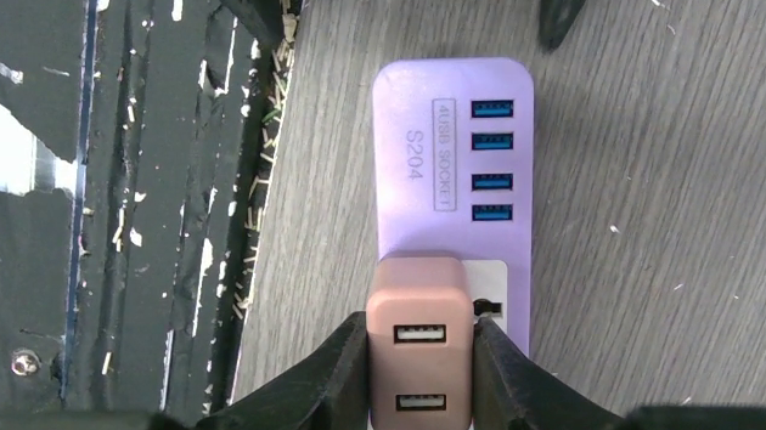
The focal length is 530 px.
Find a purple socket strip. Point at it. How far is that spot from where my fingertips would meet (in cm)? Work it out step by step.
Where the fingertips would meet: at (419, 326), depth ≈ 14.9 cm
Purple socket strip: at (452, 105), depth ≈ 15.5 cm
Forward = object depth - fingertip depth = 15.5 - 14.9 = 0.6 cm
Right of the fingertips ≈ 1.0 cm
Down from the fingertips ≈ -6.5 cm
Distance = sqrt(forward^2 + right^2 + down^2) = sqrt(0.6^2 + 1.0^2 + (-6.5)^2) = 6.6 cm
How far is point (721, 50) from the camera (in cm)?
17.6
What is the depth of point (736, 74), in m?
0.18
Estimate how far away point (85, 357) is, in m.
0.21
